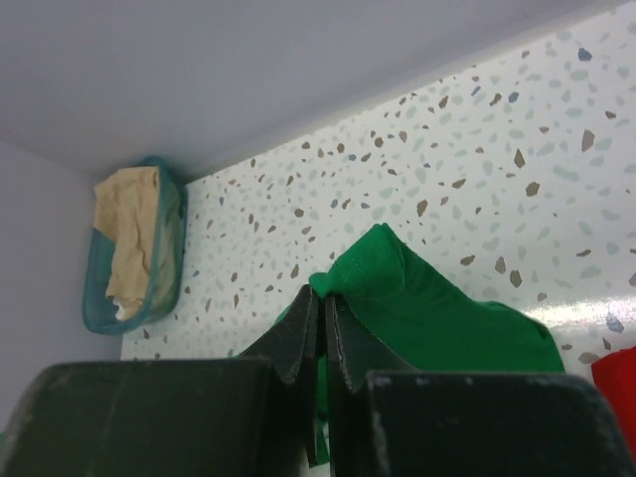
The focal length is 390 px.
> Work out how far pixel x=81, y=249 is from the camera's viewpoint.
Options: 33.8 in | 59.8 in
33.8 in
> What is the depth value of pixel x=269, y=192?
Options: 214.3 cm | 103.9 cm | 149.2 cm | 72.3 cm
72.3 cm
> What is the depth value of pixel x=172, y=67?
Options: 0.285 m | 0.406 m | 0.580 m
0.580 m
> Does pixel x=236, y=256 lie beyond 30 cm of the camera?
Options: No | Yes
Yes
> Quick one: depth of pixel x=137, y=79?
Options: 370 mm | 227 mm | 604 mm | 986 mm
604 mm
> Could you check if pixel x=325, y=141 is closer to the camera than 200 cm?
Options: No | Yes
Yes
